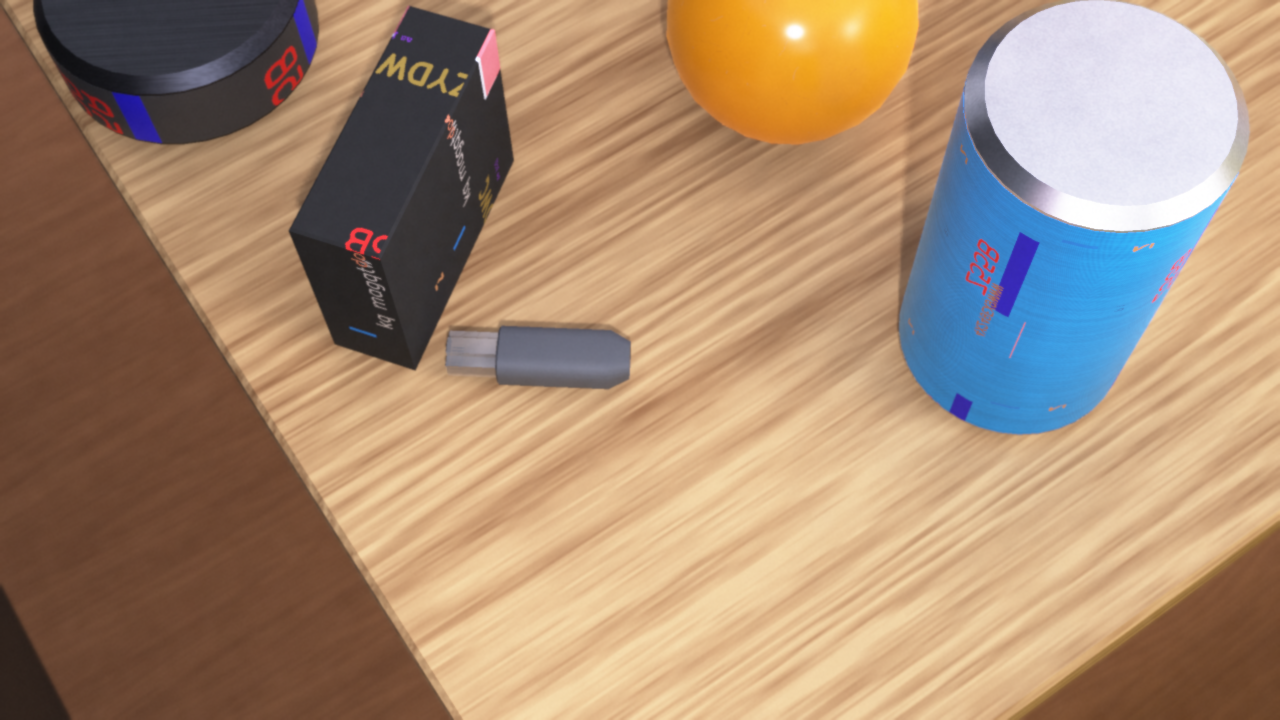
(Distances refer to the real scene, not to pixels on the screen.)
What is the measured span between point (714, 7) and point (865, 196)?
0.268 ft

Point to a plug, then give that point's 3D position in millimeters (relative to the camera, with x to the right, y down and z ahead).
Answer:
(541,356), at (-29, -1, 459)

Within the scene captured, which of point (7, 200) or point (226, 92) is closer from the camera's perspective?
point (226, 92)

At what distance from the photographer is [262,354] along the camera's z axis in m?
0.475

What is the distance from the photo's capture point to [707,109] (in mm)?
484

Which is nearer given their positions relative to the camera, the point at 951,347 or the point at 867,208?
the point at 951,347

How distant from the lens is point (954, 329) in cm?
42.3

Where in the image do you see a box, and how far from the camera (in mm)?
(407, 187), 421 mm

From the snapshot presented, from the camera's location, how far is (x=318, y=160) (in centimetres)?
50.6

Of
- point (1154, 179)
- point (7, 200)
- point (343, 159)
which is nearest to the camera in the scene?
point (1154, 179)

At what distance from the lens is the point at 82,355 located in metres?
1.427

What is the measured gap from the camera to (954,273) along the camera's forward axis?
40.5 cm

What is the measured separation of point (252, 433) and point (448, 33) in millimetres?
1002

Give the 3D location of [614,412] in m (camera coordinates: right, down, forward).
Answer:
(-0.008, 0.015, 0.465)

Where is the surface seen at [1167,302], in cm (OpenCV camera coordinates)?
(16.0, -1.7, 48.0)

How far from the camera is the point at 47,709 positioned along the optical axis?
3.976 ft

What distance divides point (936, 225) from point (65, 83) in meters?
0.295

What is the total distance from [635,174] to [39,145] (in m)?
1.189

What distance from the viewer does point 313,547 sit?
52.86 inches
